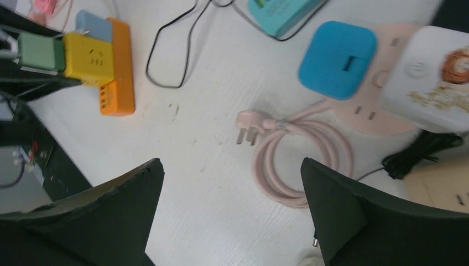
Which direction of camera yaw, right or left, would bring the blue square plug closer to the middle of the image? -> right
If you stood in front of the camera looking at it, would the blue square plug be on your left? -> yes
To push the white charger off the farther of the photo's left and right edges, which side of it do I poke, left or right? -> right
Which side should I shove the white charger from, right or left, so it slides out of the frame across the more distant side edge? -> right
